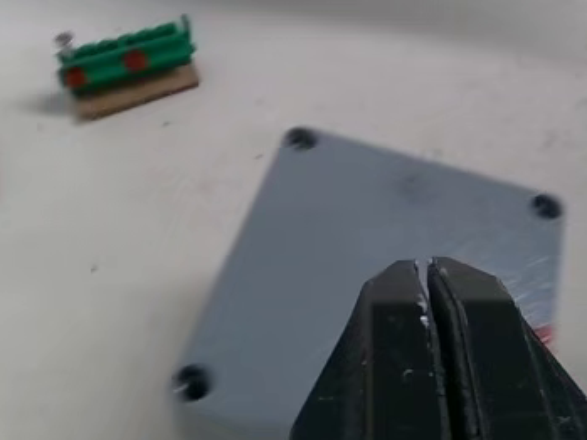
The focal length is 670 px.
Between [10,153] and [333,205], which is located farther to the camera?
[10,153]

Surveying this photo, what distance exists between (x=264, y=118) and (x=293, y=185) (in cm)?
8.8

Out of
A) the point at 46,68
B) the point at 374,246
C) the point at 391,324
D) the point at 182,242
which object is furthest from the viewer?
the point at 46,68

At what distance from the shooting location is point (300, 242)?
5.79 inches

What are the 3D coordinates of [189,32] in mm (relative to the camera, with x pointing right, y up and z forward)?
(-37, 68, 245)

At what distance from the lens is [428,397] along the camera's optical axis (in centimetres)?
6.3

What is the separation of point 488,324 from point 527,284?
0.075m

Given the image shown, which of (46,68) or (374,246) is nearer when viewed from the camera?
(374,246)

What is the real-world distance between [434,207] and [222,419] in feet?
0.220

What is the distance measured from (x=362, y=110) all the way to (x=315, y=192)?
0.097m

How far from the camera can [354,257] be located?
0.144m

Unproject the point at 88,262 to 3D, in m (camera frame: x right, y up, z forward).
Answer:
(-0.060, -0.013, 0.202)

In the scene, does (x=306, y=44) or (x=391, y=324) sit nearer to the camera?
(x=391, y=324)

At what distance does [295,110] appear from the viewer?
0.795 ft

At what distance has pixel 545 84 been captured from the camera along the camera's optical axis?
26.0 centimetres

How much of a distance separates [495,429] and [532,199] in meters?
0.104

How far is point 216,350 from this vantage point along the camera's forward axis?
0.429 ft

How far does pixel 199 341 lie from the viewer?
0.132 m

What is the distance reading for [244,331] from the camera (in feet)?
0.437

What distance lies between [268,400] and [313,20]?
187 mm

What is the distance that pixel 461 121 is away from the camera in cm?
24.4

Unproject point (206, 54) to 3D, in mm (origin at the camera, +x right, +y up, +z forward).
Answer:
(-33, 63, 258)

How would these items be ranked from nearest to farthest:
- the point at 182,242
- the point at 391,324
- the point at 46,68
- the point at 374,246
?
the point at 391,324 → the point at 374,246 → the point at 182,242 → the point at 46,68
